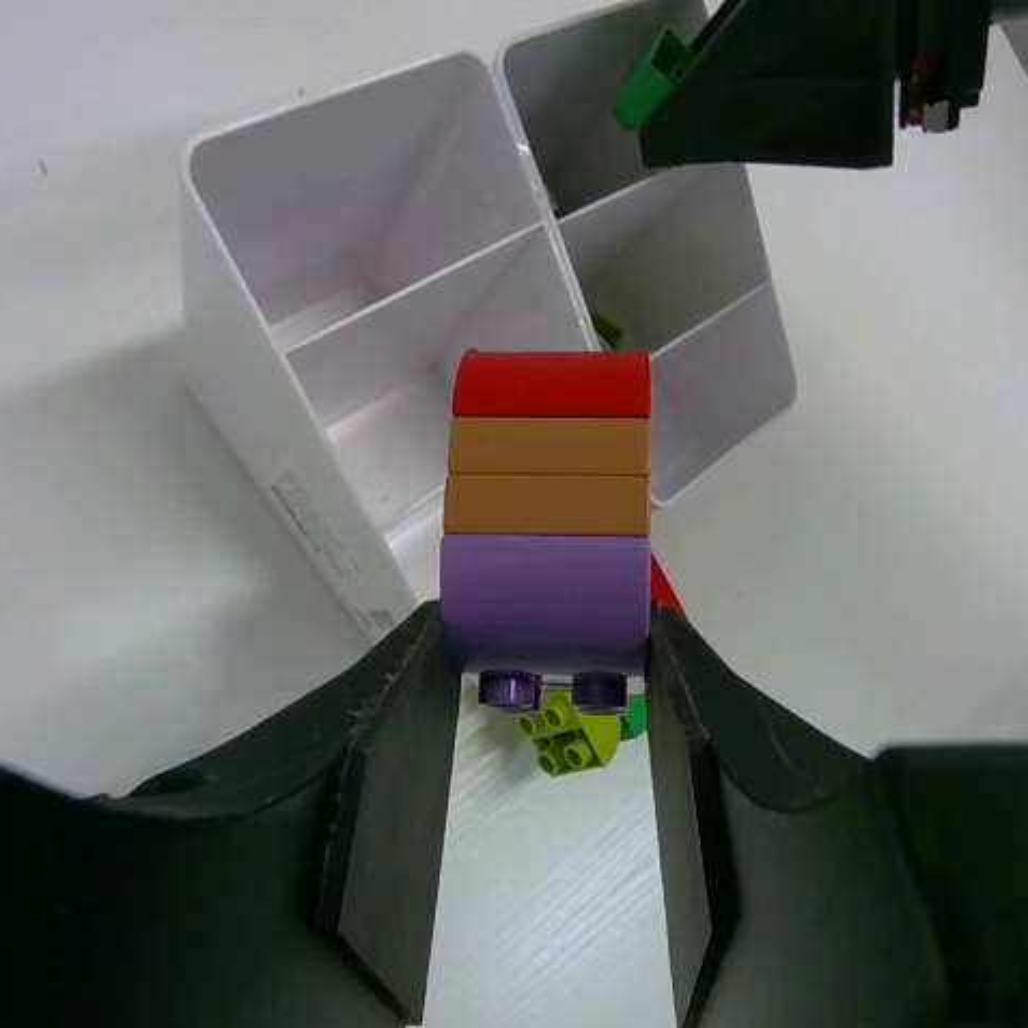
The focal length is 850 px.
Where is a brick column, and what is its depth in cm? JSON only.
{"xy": [550, 485], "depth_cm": 12.9}
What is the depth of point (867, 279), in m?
0.496
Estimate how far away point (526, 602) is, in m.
0.127
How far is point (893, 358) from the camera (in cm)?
49.0
